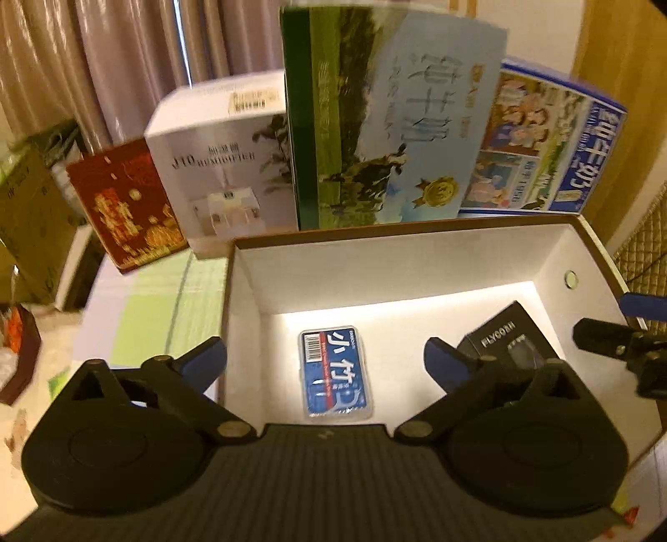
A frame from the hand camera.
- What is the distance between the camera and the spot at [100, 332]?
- Looks like 30.0 centimeters.
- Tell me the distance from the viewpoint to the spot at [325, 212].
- The depth is 33.6 centimeters.
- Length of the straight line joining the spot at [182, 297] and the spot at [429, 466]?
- Roughly 34.2 centimeters in a straight line.
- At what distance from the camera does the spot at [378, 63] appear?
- I'd estimate 21.0 centimeters.
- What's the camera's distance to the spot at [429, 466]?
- About 4.8 centimeters from the camera.
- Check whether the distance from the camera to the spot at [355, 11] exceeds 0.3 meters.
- No.
